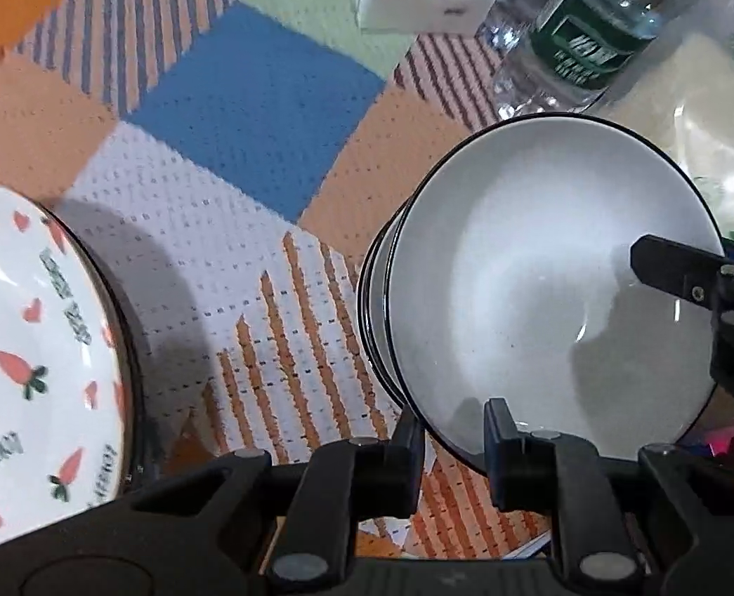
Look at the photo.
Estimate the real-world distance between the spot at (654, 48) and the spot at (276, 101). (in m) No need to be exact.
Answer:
0.22
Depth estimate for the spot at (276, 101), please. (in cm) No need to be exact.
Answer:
30
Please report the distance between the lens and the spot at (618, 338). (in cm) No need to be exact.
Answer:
16
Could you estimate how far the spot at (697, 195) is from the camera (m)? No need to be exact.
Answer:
0.14
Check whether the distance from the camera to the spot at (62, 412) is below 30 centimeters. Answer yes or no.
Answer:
yes
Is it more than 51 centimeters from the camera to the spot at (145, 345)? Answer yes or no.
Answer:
no
